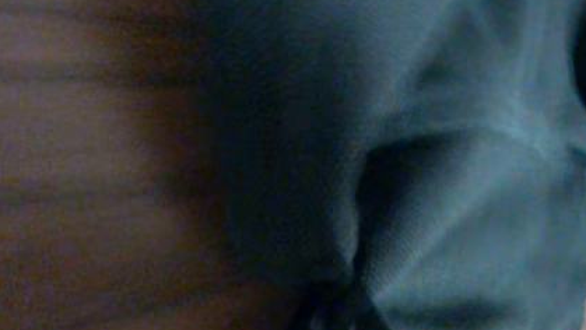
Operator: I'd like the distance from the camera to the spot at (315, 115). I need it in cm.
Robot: 8.8
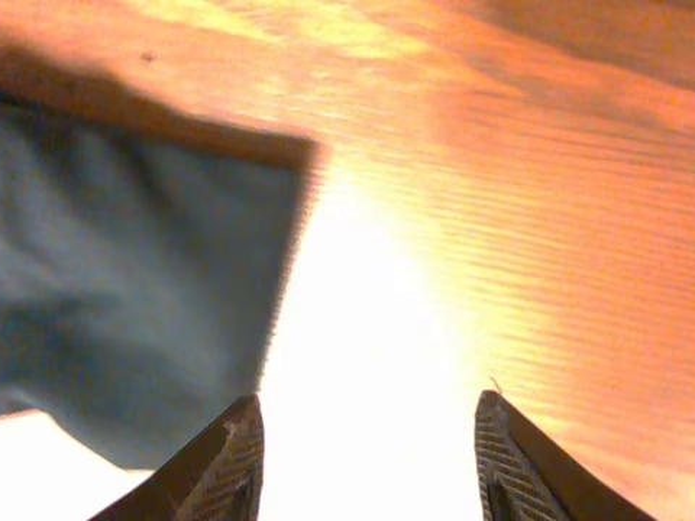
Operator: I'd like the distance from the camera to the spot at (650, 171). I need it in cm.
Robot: 20.2
